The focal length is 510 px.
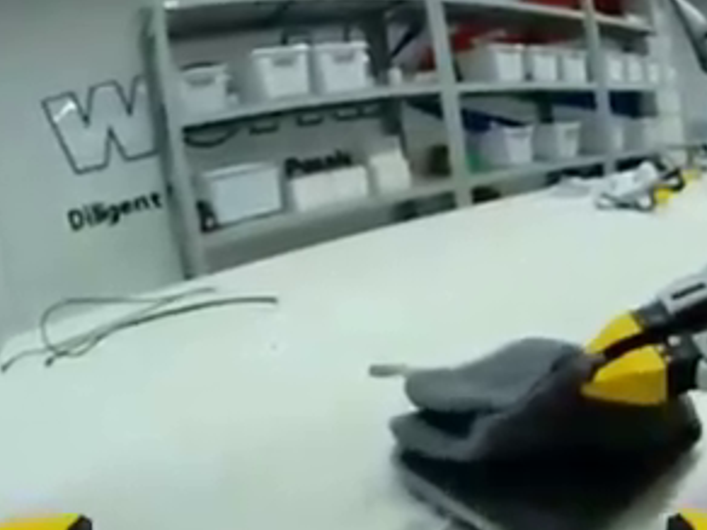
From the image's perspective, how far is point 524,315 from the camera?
638mm

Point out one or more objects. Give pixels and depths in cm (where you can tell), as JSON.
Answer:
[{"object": "grey towel", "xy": [538, 446], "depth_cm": 27.8}, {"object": "thin cable", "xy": [112, 320]}, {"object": "white bench", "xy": [248, 521], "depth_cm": 33.1}, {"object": "metal shelf rack", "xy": [395, 83]}]

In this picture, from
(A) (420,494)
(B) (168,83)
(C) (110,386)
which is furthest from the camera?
(B) (168,83)

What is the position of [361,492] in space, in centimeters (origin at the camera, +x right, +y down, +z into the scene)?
(0.5, 16.5, 34.8)

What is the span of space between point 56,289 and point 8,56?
1474mm

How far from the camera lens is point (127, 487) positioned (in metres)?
0.39

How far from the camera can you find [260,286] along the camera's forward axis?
102.5 cm

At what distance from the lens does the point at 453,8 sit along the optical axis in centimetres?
329.3

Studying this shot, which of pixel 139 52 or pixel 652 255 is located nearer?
pixel 652 255

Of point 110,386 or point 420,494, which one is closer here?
point 420,494

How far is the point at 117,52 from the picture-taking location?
276.7 centimetres

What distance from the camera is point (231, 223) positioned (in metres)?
2.83

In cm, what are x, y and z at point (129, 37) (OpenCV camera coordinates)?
(-141.2, -144.5, 279.2)

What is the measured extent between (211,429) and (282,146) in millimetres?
3130

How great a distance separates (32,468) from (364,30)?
3756 millimetres

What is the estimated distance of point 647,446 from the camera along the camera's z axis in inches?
11.24

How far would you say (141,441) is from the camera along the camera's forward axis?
47.0cm

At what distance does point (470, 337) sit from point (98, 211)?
111.81 inches
